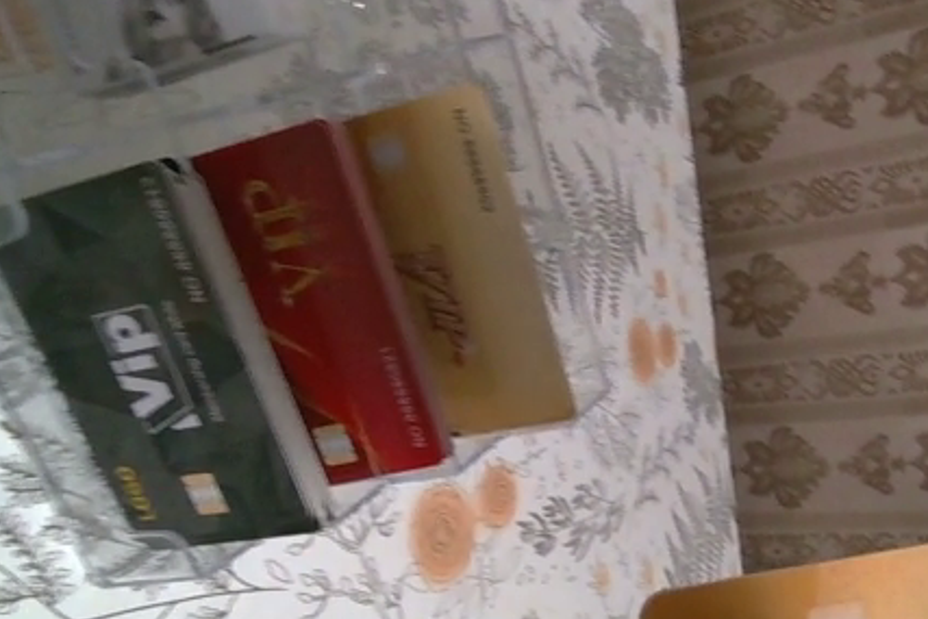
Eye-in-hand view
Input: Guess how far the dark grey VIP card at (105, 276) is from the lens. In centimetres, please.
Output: I'd estimate 18 centimetres.
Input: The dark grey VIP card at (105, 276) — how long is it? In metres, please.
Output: 0.09 metres or so.
